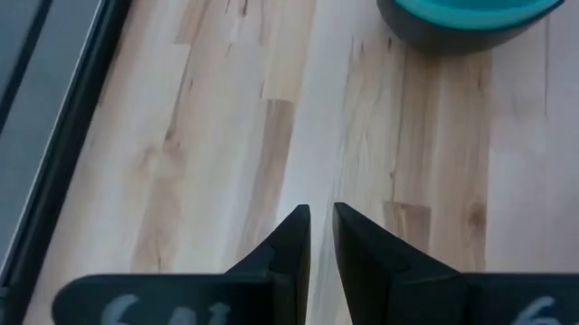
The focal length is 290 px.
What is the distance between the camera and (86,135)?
12.50 inches

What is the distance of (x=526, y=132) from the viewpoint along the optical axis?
25.1cm

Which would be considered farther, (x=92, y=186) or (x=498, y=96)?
(x=92, y=186)

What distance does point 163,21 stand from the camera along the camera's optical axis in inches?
13.41

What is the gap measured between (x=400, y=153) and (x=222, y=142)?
0.170 metres

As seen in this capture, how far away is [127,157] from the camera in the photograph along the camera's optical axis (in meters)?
0.304

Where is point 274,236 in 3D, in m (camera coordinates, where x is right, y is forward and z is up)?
(-0.005, 0.077, -0.018)

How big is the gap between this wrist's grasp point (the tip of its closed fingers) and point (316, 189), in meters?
0.158

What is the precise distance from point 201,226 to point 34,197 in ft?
0.570

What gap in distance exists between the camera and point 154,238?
278 mm

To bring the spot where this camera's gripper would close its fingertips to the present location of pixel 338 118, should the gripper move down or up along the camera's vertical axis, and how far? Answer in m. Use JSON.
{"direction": "up", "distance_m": 0.064}

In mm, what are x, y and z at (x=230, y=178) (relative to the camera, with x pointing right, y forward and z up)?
(-60, 282, -12)

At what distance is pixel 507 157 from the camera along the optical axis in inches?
9.79

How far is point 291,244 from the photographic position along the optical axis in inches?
2.82

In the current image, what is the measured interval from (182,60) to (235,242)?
208mm

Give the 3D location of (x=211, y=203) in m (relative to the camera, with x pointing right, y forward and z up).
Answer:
(-0.077, 0.279, -0.036)

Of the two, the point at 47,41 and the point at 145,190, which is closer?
the point at 145,190

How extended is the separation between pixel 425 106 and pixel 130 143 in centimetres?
29.8

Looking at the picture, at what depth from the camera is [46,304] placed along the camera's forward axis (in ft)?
0.909

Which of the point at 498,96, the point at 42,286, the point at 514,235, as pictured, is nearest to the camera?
the point at 514,235

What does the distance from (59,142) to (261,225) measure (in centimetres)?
23.3

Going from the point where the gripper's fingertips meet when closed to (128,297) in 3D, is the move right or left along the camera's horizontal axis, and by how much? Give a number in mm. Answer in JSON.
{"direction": "left", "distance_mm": 30}

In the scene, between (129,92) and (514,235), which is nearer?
(514,235)

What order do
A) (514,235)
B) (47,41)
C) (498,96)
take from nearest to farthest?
1. (514,235)
2. (498,96)
3. (47,41)

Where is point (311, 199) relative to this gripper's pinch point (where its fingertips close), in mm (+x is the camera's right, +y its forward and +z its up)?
(7, 156, -12)

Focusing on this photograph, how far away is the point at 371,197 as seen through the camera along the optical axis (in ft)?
0.848

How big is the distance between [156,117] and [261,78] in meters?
0.119
